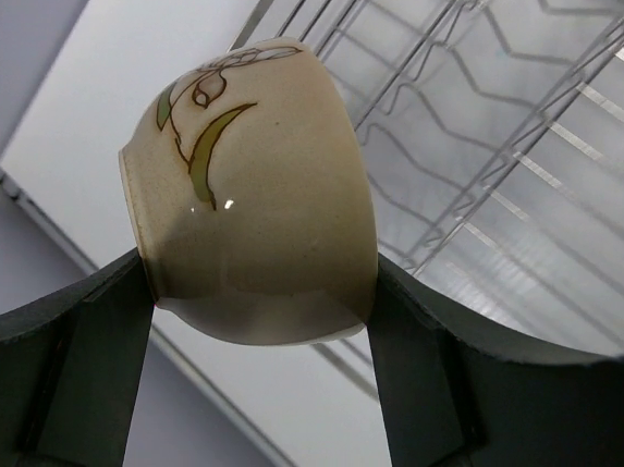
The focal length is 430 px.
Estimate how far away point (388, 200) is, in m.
0.36
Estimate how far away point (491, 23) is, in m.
0.33
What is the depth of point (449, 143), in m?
0.34
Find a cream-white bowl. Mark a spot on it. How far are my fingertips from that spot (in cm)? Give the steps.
Where the fingertips would meet: pixel (263, 259), depth ≈ 14.9 cm
Cream-white bowl: pixel (261, 195), depth ≈ 10.9 cm
Ahead = object depth − fingertip depth = 10.9 − 14.9 = -4.0 cm
Right of the fingertips ≈ 0.1 cm
Down from the fingertips ≈ -2.1 cm
Straight-line distance = √(ahead² + right² + down²) = √((-4.0)² + 0.1² + (-2.1)²) = 4.5 cm
